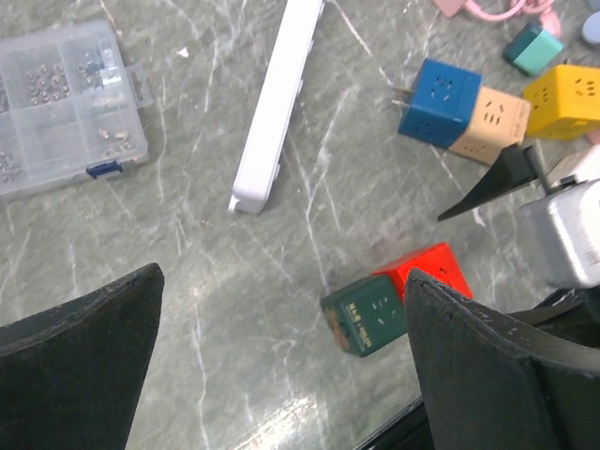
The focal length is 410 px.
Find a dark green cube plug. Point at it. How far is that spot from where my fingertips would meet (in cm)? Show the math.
Where the fingertips would meet: at (283, 275), depth ≈ 14.9 cm
Dark green cube plug: at (363, 308), depth ≈ 35.2 cm
Ahead = object depth - fingertip depth = 35.2 - 14.9 = 20.3 cm
Right of the fingertips ≈ 6.1 cm
Down from the fingertips ≈ 5.3 cm
Distance = √(ahead² + right² + down²) = √(20.3² + 6.1² + 5.3²) = 21.8 cm
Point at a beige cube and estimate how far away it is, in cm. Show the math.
Pixel: (501, 114)
Opposite edges: (477, 161), (511, 95)
Apparent size = √((511 - 477)² + (161 - 95)²) = 74 px
Physical size ≈ 7.2 cm
Distance = focal length · physical size / apparent size = 410 · 7.2 / 74 = 39.9 cm
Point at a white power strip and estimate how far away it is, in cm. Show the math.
Pixel: (258, 171)
Opposite edges: (258, 100), (292, 110)
Apparent size = √((292 - 258)² + (110 - 100)²) = 35 px
Physical size ≈ 3.0 cm
Distance = focal length · physical size / apparent size = 410 · 3.0 / 35 = 35.1 cm
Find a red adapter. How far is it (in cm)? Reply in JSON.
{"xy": [431, 260], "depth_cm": 36.6}
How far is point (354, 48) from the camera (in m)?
0.46
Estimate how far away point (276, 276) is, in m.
0.41
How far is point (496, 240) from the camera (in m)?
0.45
